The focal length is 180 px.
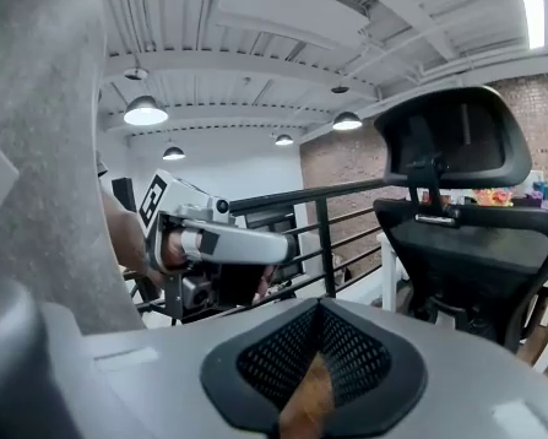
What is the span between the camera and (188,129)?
16.648 feet

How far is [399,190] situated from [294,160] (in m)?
3.900

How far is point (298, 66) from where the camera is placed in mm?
2390

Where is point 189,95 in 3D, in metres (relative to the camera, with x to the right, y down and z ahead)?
(-1.732, -2.324, 3.151)

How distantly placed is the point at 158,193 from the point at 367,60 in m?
3.507

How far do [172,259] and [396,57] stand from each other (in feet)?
10.925

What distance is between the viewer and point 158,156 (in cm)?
494.9

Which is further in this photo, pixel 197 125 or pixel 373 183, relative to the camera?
pixel 197 125

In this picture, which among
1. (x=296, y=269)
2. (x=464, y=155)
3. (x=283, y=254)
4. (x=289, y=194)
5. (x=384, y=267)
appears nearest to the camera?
(x=283, y=254)

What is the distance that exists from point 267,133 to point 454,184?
6.321 metres

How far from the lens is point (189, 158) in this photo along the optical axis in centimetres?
523.1

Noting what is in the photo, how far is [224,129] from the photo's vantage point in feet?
17.761

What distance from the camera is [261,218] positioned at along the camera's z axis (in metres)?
6.605

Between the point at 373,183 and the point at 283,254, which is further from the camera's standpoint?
the point at 373,183

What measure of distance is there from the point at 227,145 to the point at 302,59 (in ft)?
12.134

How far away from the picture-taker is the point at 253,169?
5.905 metres

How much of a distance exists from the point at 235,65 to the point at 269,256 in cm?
292.6

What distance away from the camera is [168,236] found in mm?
176

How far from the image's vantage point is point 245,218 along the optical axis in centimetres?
618.6

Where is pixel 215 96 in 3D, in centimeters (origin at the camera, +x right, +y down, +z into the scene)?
(-129.2, -244.0, 338.2)

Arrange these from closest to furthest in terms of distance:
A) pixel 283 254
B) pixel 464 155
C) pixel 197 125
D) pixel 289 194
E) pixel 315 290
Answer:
1. pixel 283 254
2. pixel 464 155
3. pixel 289 194
4. pixel 197 125
5. pixel 315 290

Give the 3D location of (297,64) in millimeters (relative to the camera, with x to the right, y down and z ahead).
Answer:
(240, -2425, 2379)

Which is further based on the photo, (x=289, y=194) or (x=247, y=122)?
(x=247, y=122)
